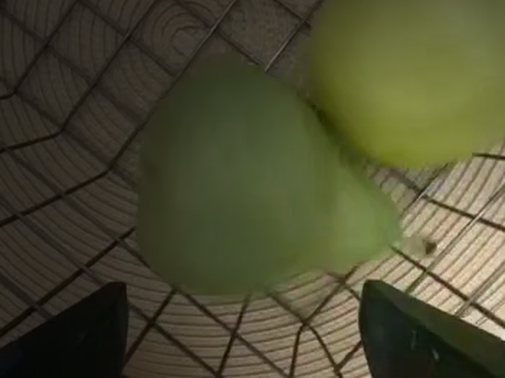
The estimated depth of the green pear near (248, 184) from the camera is 12.6 cm.
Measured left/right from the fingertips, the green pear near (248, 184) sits 0.3 cm right.
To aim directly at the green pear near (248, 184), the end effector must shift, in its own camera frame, up.
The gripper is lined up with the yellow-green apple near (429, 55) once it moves 5.0 cm right and 5.4 cm up.
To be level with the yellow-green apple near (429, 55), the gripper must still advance 3.4 cm.
